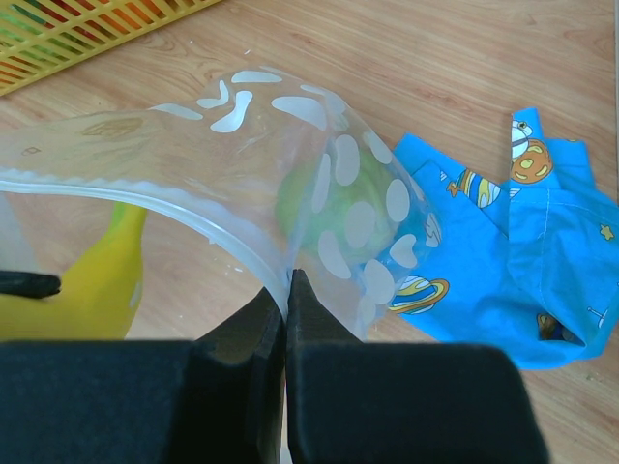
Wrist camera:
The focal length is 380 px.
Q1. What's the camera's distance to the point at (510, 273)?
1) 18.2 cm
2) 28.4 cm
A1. 2

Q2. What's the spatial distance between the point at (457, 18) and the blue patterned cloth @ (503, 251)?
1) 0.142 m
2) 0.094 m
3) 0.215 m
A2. 3

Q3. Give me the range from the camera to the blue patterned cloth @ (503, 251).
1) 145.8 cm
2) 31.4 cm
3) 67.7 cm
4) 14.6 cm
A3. 2

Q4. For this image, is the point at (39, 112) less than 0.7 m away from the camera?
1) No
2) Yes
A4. 2

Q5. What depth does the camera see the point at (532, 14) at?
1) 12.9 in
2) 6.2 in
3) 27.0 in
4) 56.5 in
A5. 1

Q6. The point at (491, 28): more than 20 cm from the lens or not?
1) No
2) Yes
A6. 2

